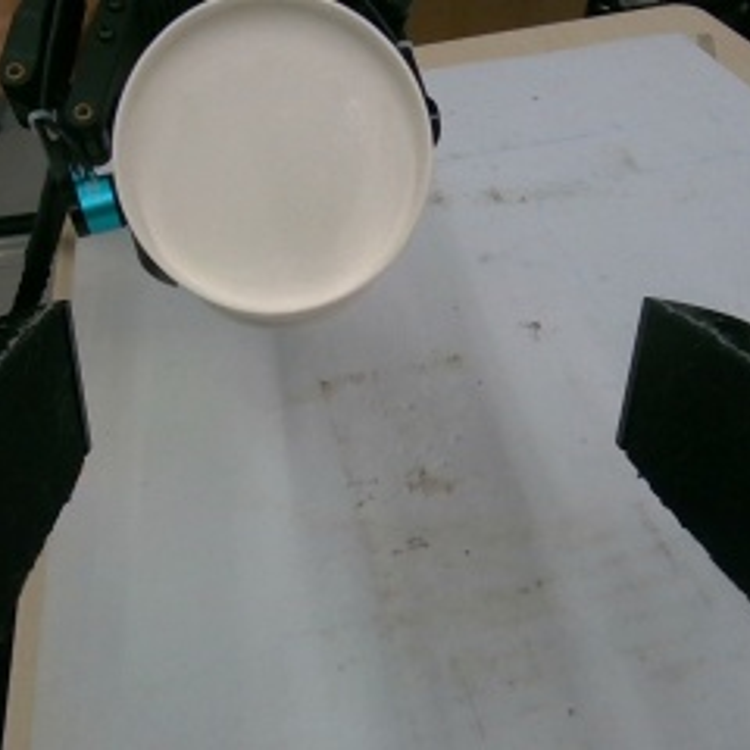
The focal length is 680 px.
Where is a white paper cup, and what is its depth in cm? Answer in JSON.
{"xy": [273, 139], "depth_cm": 11.9}
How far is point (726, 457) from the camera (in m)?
0.083
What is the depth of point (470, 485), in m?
0.306
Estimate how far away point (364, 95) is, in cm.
11.6
